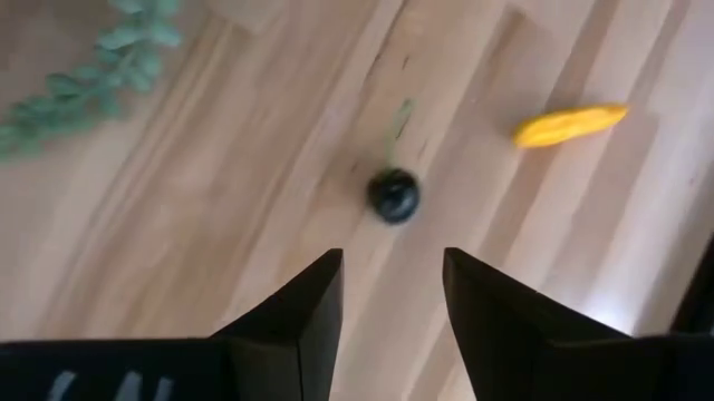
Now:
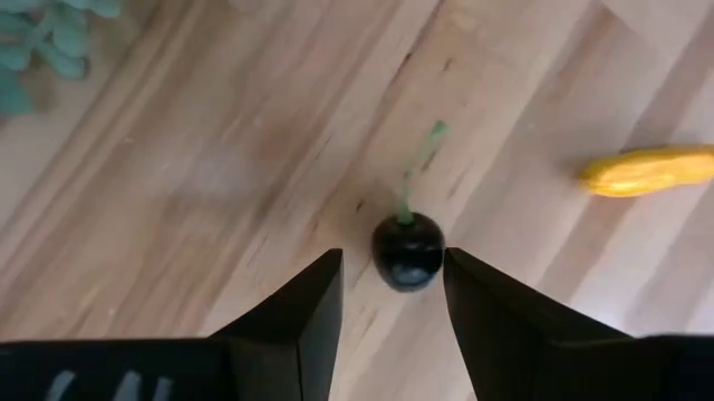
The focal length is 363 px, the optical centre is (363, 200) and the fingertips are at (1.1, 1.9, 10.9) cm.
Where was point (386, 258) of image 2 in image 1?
[376, 202]
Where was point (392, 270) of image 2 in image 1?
[381, 209]
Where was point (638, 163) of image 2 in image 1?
[555, 118]
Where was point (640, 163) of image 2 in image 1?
[556, 118]
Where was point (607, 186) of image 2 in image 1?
[537, 139]
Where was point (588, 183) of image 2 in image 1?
[522, 138]
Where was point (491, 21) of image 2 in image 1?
[434, 27]
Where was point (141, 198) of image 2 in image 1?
[189, 183]
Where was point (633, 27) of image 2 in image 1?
[538, 22]
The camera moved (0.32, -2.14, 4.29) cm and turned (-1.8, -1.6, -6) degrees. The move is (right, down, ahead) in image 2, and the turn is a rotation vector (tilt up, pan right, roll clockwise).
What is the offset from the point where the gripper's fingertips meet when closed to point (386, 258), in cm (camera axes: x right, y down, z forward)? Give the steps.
Same point in image 1: (376, 202)
Lens distortion: small
With the camera's turn undone = (376, 202) rotated by (1.8, 1.6, 6) degrees = (386, 192)
Shift in y = 192 - 258 = -66 px
Pixels from centre = 192 - 200 = -8 px
Depth = (focal length · move down - pixels from centre · move ahead) / shift = (363 · (-2.14) - (-8) · 4.29) / (-66) = (-776.82 - (-34.32)) / (-66) = -742.5 / (-66) = 11.2 cm
Right of the camera = (x - centre x) · depth / focal length = (386 - 363) · 11.2 / 363 = 0.7 cm
Down from the camera = (y - centre y) · depth / focal length = (258 - 200) · 11.2 / 363 = 1.8 cm
From the fingertips = (right, down, depth) - fingertips = (0.7, 1.8, 11.2) - (1.1, 1.9, 10.9) = (-0.4, -0.1, 0.3) cm
If I closed now, would that point be between the fingertips? yes
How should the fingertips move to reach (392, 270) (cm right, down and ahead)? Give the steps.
Same point in image 1: (381, 209)
Lens distortion: small
With the camera's turn undone = (381, 209) rotated by (1.8, 1.6, 6) degrees = (391, 200)
Shift in y = 200 - 270 = -70 px
Pixels from centre = 200 - 200 = 0 px
Depth = (focal length · move down - pixels from centre · move ahead) / shift = (363 · (-2.14) - 0 · 4.29) / (-70) = (-776.82 - 0) / (-70) = -776.82 / (-70) = 11.1 cm
Right of the camera = (x - centre x) · depth / focal length = (392 - 363) · 11.1 / 363 = 0.9 cm
Down from the camera = (y - centre y) · depth / focal length = (270 - 200) · 11.1 / 363 = 2.1 cm
From the fingertips = (right, down, depth) - fingertips = (0.9, 2.1, 11.1) - (1.1, 1.9, 10.9) = (-0.2, 0.2, 0.2) cm
If I closed now, would that point be between the fingertips? yes
